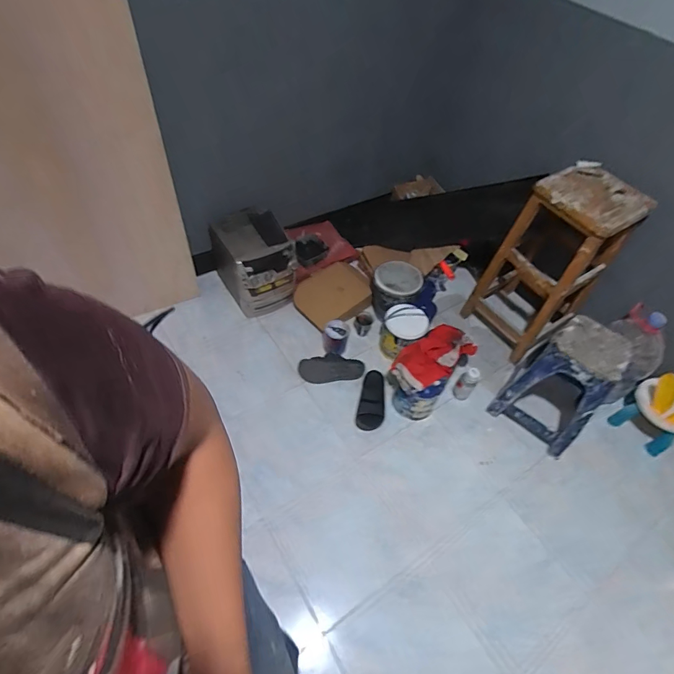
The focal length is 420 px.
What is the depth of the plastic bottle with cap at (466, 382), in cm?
177.2
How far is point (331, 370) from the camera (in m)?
1.831
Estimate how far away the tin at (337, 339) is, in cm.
191.9
